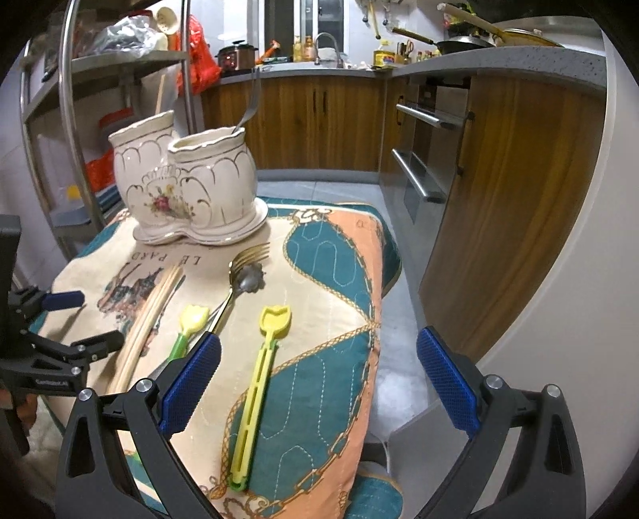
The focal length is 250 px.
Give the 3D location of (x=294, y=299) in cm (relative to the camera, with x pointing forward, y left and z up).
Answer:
(20.1, 2.1, -2.9)

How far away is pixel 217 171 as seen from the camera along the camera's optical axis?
0.635 ft

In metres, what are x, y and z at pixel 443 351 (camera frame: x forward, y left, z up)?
(0.084, -0.049, -0.035)

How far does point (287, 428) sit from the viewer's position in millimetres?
122

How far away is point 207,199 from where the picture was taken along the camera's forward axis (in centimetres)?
20.1

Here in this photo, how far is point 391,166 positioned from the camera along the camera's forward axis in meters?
1.172

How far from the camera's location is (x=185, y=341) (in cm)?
16.1

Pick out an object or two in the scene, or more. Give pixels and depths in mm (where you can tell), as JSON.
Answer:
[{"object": "silver spoon", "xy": [250, 277], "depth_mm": 213}, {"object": "gold fork", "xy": [252, 254]}, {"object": "white floral ceramic utensil holder", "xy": [188, 188], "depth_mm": 193}, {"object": "green handle", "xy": [188, 326], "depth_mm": 169}]

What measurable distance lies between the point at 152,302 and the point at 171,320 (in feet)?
0.118

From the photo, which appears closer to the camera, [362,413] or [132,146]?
[362,413]

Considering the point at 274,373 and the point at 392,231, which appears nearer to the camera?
the point at 274,373

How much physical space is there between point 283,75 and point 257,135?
0.445m

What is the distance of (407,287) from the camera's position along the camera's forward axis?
87.9cm

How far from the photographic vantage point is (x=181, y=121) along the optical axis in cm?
112.0

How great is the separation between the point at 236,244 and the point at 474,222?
0.435 metres

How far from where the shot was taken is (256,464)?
103 millimetres

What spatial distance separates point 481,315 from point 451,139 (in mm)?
418

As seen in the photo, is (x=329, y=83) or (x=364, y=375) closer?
(x=364, y=375)
